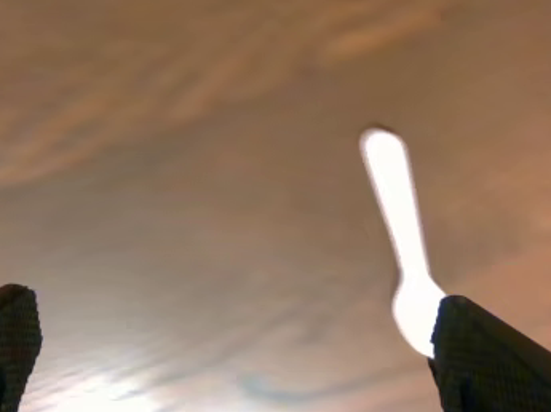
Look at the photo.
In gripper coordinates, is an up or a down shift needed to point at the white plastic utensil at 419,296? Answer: down
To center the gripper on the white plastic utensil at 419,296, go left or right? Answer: right
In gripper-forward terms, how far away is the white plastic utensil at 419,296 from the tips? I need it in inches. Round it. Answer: 9
